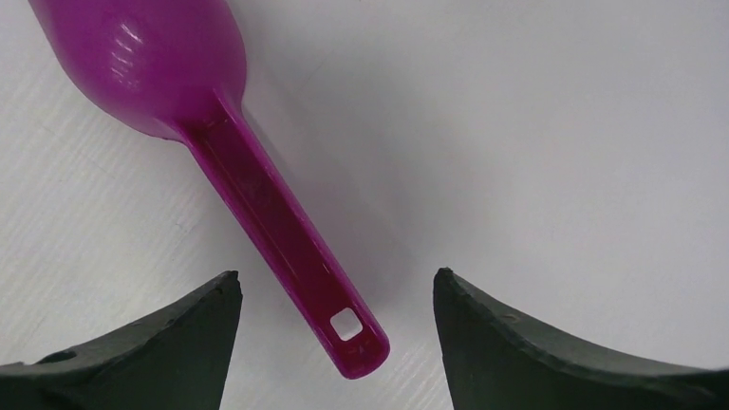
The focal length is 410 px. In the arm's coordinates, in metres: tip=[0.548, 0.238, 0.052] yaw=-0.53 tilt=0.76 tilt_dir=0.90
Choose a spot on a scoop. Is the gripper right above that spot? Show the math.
Scoop: pixel (150, 52)
Where the gripper would land: (330, 275)
Gap right in the image ≈ -0.054 m
Gap up in the image ≈ 0.073 m
Image right, in the arm's axes = (cos(yaw), sin(yaw)) = (cos(-0.53), sin(-0.53)) = (0.863, -0.506)
Image up, in the arm's axes = (-sin(yaw), cos(yaw)) = (0.506, 0.863)
Move = gap right · image right + gap up · image up = -0.054 · (0.863, -0.506) + 0.073 · (0.506, 0.863) = (-0.010, 0.090) m
Goal = tip + move = (0.548, 0.238) + (-0.010, 0.090) = (0.538, 0.328) m
Length of the move = √((-0.010)² + 0.090²) = 0.091 m
Lined up (within 0.02 m)? 0.091 ≥ 0.02, so no
